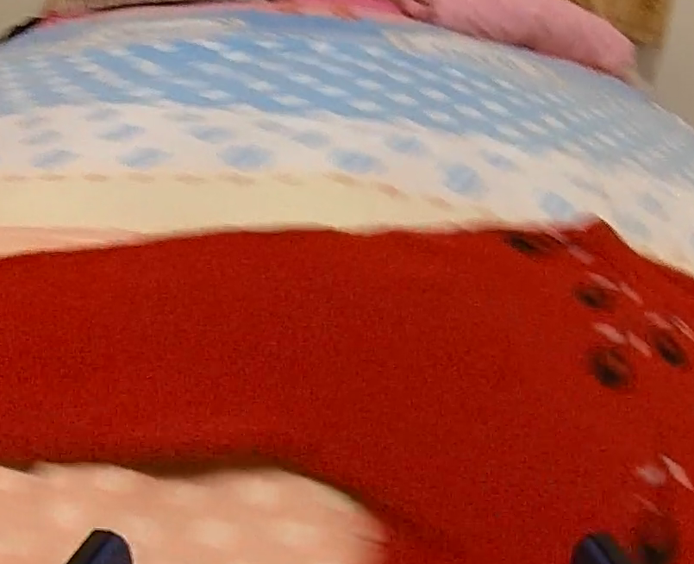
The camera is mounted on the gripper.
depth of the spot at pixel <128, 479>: 6 in
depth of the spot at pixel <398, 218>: 12 in
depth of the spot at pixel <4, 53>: 32 in
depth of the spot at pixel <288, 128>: 16 in
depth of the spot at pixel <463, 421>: 7 in
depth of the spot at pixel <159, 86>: 21 in
